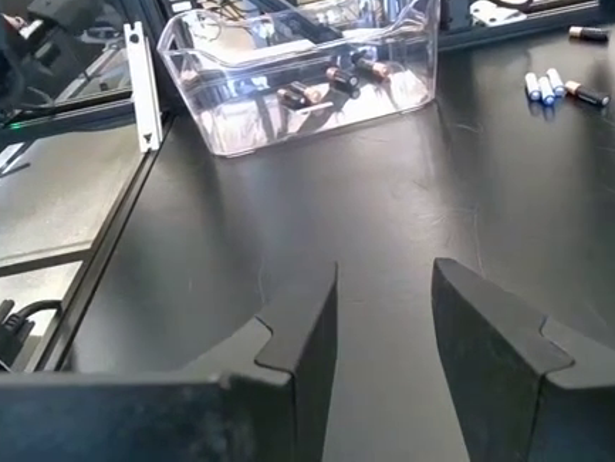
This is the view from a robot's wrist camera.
<question>You're looking through the wrist camera. How would you move to aim straight at the scattered batteries at pixel column 556, row 88? Give it in inches. Return JSON. Count left and up as positive.</question>
<answer>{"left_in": -7.1, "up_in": 0.4}</answer>
<question>How far must I push the gripper forward so the fingertips line up with the scattered batteries at pixel column 556, row 88? Give it in inches. Return JSON.</question>
<answer>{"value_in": 13.0}</answer>
